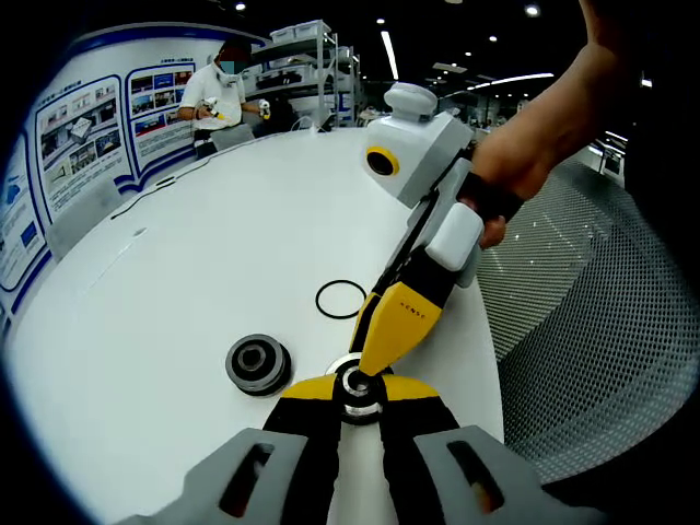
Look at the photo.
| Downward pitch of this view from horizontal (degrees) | 38 |
